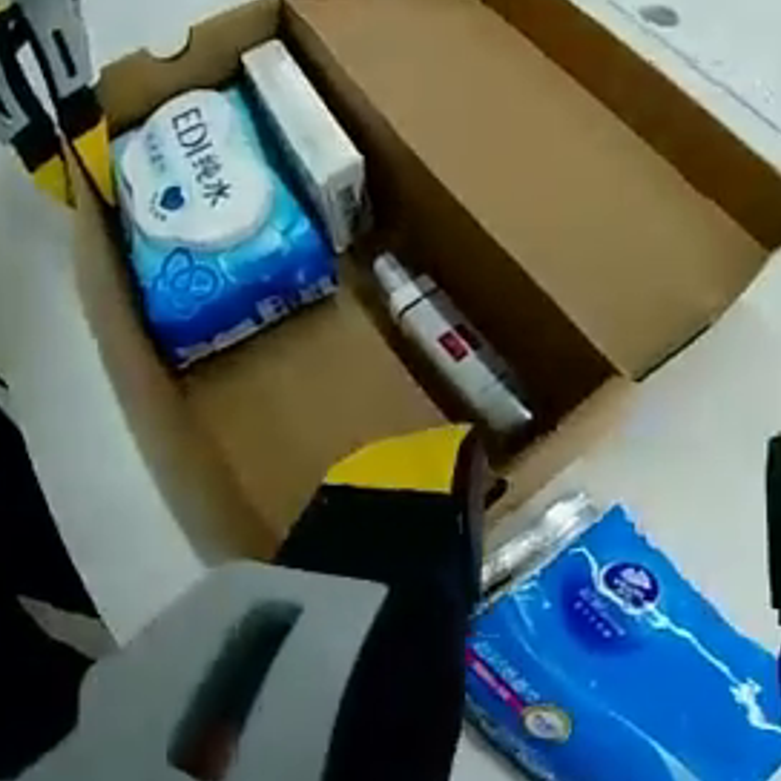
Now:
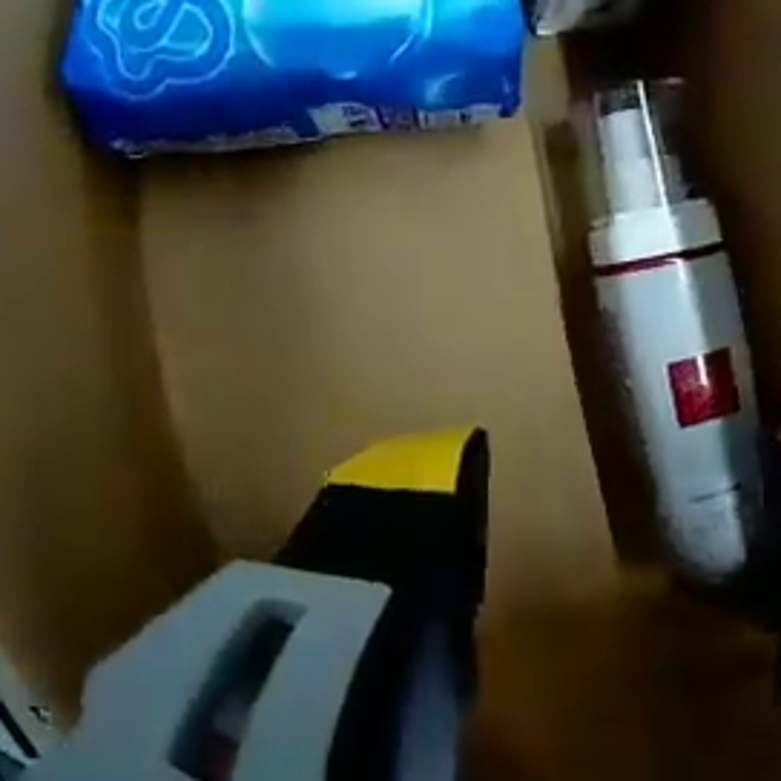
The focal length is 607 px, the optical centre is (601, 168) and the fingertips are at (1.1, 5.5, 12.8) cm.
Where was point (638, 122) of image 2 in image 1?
[386, 258]
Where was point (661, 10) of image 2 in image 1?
[379, 216]
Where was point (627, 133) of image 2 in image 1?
[383, 264]
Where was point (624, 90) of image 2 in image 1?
[376, 252]
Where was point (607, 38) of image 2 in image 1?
[363, 241]
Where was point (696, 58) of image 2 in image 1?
[399, 221]
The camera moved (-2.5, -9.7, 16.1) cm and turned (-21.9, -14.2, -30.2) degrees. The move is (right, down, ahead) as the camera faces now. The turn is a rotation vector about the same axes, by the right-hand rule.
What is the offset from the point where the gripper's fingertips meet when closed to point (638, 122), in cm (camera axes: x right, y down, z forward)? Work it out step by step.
Same point in image 1: (386, 258)
Lens distortion: small
Without the rotation = (386, 258) rotated by (21.9, 14.2, 30.2) degrees = (579, -48)
Shift in y = -48 - 122 = -170 px
Pixels from centre = -48 - 168 = -216 px
Depth = (focal length · move down - pixels from centre · move ahead) / shift = (607 · (-9.7) - (-216) · 16.1) / (-170) = (-5887.9 - (-3477.6)) / (-170) = -2410.3 / (-170) = 14.2 cm
Right of the camera = (x - centre x) · depth / focal length = (638 - 601) · 14.2 / 607 = 0.9 cm
Down from the camera = (y - centre y) · depth / focal length = (122 - 168) · 14.2 / 607 = -1.1 cm
From the fingertips = (right, down, depth) - fingertips = (0.9, -1.1, 14.2) - (1.1, 5.5, 12.8) = (-0.2, -6.6, 1.4) cm
Would the fingertips close on that exact spot? no
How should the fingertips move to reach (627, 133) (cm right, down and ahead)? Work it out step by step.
Same point in image 1: (383, 264)
Lens distortion: small
Without the rotation = (383, 264) rotated by (21.9, 14.2, 30.2) degrees = (574, -44)
Shift in y = -44 - 133 = -177 px
Pixels from centre = -44 - 168 = -212 px
Depth = (focal length · move down - pixels from centre · move ahead) / shift = (607 · (-9.7) - (-212) · 16.1) / (-177) = (-5887.9 - (-3413.2)) / (-177) = -2474.7 / (-177) = 14.0 cm
Right of the camera = (x - centre x) · depth / focal length = (627 - 601) · 14.0 / 607 = 0.6 cm
Down from the camera = (y - centre y) · depth / focal length = (133 - 168) · 14.0 / 607 = -0.8 cm
From the fingertips = (right, down, depth) - fingertips = (0.6, -0.8, 14.0) - (1.1, 5.5, 12.8) = (-0.5, -6.3, 1.2) cm
Would the fingertips close on that exact spot? no
